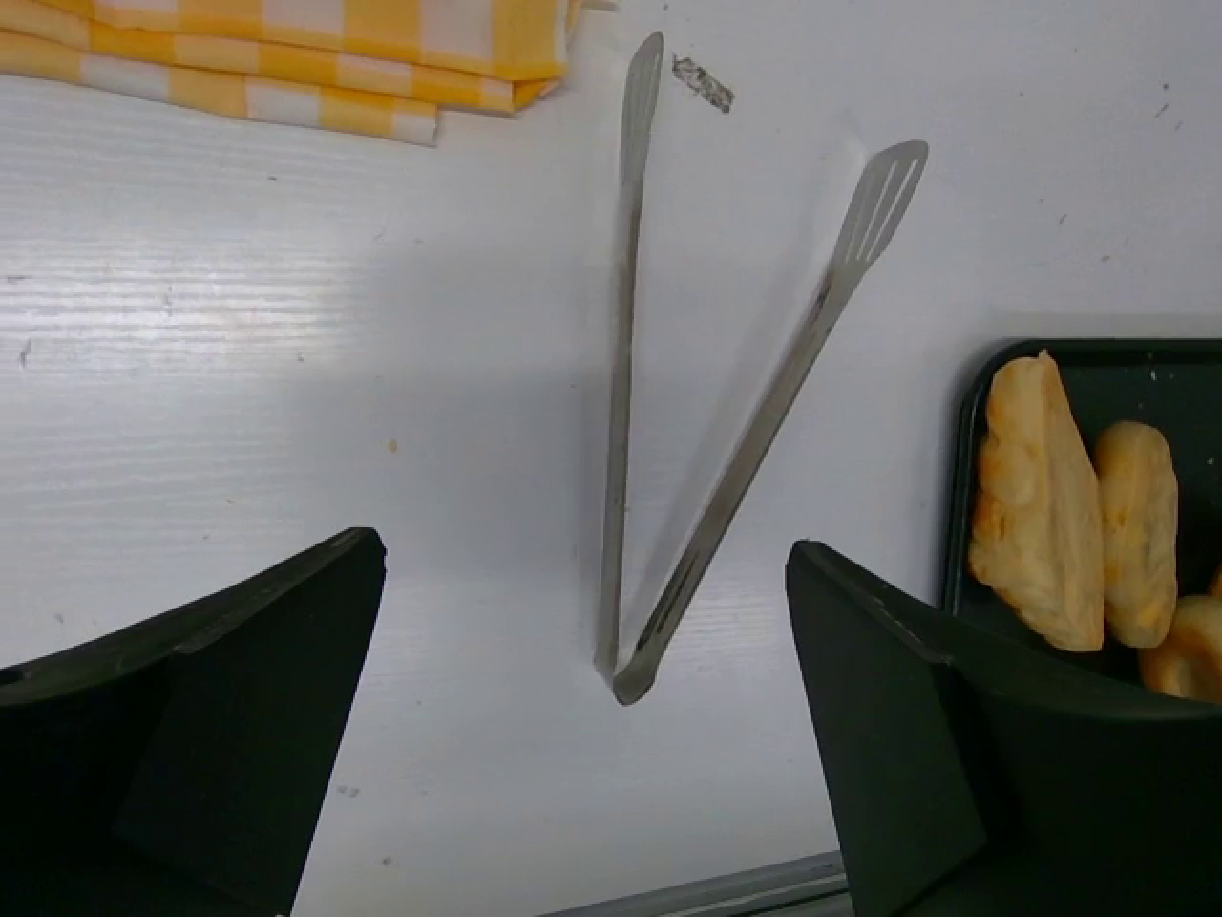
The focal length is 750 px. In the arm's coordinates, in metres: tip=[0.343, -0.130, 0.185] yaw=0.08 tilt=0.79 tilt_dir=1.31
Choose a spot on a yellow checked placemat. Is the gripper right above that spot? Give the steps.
Yellow checked placemat: at (308, 58)
Going straight down, the gripper lands at: (467, 445)
Offset right in the picture ≈ -0.055 m
Offset up in the picture ≈ 0.139 m
Picture right, in the arm's axes = (cos(yaw), sin(yaw)) = (cos(0.08), sin(0.08)) = (0.997, 0.080)
Picture up, in the arm's axes = (-sin(yaw), cos(yaw)) = (-0.080, 0.997)
Move = offset right · picture right + offset up · picture up = -0.055 · (0.997, 0.080) + 0.139 · (-0.080, 0.997) = (-0.066, 0.134) m
Goal = tip + move = (0.343, -0.130) + (-0.066, 0.134) = (0.277, 0.004) m
Length of the move = √((-0.066)² + 0.134²) = 0.149 m
Lined up (within 0.02 m)? 0.149 ≥ 0.02, so no
